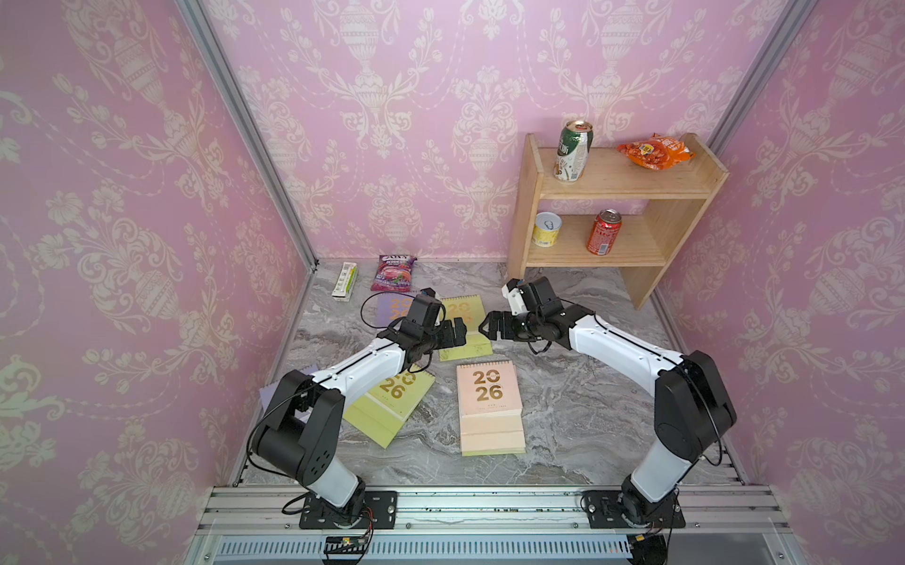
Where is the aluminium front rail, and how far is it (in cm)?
(447, 525), 74.2 cm
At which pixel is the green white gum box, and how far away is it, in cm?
(343, 287), 109.5 cm
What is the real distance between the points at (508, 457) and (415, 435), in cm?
23.1
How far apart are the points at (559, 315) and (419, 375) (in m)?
0.445
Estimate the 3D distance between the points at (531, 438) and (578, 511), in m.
0.172
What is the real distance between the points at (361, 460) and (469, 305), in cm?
51.8
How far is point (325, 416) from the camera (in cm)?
44.9
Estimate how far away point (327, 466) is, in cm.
49.3
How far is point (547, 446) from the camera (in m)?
0.840
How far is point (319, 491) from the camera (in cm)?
55.8
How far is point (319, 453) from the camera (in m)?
0.459
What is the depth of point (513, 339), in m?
0.796
